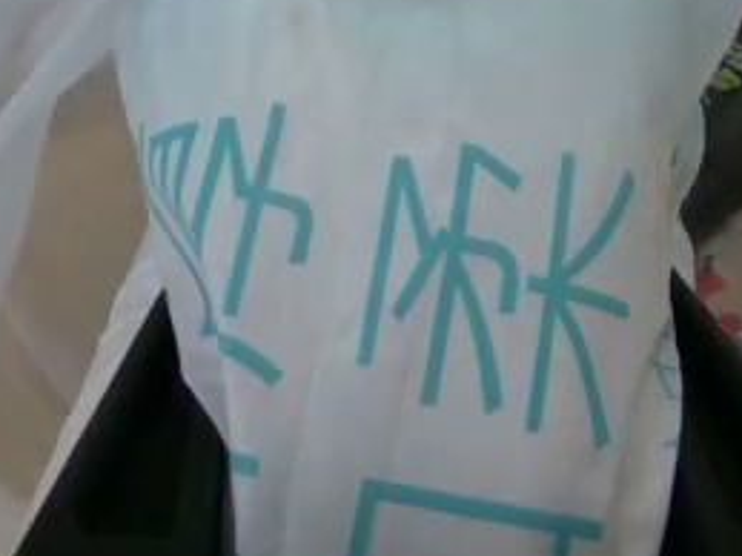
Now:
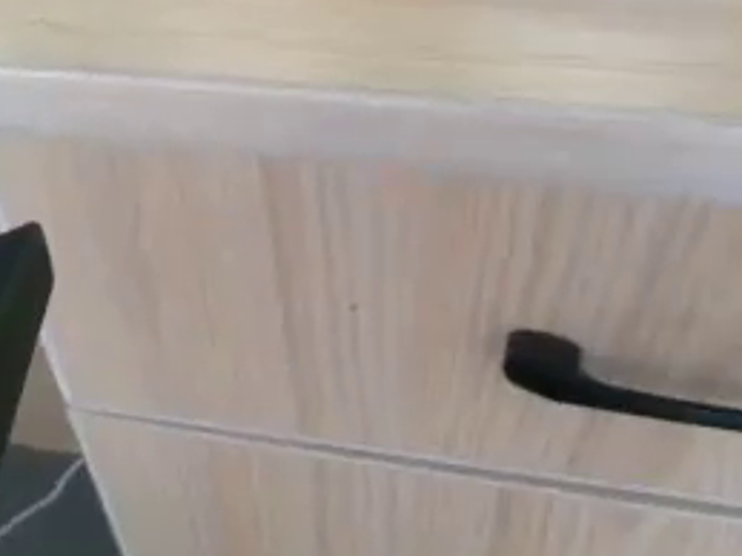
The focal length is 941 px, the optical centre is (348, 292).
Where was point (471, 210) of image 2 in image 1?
out of view
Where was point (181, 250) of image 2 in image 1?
out of view
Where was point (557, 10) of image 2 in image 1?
out of view
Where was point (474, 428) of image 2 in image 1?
out of view
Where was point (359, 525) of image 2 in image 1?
out of view
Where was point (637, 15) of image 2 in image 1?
out of view
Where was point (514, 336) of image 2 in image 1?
out of view
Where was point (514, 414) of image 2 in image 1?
out of view
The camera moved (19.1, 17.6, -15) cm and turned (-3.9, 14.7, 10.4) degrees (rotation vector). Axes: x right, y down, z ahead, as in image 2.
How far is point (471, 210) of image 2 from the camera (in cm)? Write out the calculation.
Same point in image 1: out of view, so can't triangulate
Depth by eye ≈ 22.8 cm
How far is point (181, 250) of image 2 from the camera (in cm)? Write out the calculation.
Same point in image 1: out of view, so can't triangulate
Depth by eye ≈ 25.9 cm
